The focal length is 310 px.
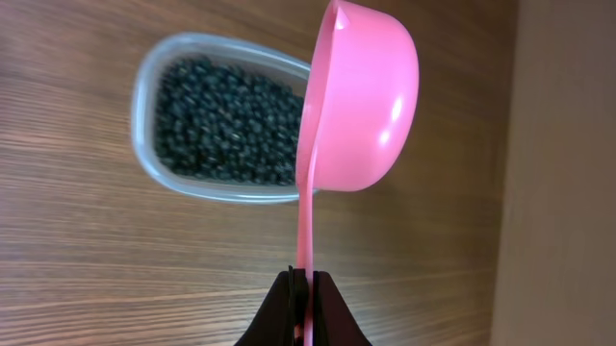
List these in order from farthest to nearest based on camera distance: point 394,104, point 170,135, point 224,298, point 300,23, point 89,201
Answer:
point 300,23 > point 224,298 > point 89,201 > point 170,135 > point 394,104

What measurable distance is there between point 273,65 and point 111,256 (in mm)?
210

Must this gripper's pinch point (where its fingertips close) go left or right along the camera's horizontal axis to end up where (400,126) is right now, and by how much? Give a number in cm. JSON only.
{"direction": "right", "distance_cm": 3.2}

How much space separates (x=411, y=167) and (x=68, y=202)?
0.380 m

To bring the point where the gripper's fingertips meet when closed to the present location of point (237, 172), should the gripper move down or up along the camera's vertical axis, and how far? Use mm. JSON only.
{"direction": "up", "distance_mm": 35}

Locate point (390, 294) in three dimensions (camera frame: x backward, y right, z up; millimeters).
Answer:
(-413, 114, -162)

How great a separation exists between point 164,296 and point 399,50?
11.18 inches

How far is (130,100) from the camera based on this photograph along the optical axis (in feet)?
0.867

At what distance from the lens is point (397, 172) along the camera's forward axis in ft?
1.358

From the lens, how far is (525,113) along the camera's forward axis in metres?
0.520

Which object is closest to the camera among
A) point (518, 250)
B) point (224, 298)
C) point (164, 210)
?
point (164, 210)

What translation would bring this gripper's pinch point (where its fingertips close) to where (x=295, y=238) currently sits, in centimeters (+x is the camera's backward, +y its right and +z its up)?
(-24.9, -1.1, -3.8)

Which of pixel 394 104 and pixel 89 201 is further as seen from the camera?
pixel 89 201

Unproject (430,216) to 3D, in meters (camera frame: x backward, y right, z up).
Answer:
(-0.447, 0.181, -0.064)

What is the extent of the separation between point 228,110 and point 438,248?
1.205 ft

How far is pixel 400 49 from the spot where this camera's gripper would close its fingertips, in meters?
0.083

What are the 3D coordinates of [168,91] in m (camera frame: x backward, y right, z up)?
(-0.230, -0.101, 0.060)

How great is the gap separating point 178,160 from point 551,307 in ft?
1.840

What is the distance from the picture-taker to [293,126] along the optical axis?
282mm

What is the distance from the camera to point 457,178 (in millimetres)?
473

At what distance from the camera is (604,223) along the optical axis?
423 mm

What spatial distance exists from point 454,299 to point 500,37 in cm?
43.3

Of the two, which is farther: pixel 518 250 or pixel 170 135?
pixel 518 250

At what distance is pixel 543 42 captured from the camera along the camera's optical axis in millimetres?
504

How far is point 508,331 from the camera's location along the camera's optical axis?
0.510 meters

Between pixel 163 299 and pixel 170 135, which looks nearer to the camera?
pixel 170 135

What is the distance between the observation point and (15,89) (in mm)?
229
